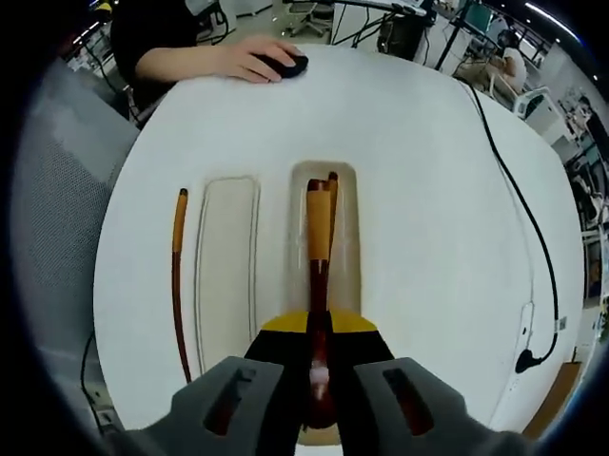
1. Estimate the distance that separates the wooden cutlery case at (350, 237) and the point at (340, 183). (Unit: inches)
1.9 inches
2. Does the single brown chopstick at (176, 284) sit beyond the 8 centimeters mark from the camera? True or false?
True
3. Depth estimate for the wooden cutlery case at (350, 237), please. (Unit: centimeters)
15.7 centimeters
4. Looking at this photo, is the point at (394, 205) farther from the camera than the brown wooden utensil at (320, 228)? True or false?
True
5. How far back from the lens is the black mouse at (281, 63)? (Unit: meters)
0.205 meters
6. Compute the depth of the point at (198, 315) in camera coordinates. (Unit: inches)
5.3 inches
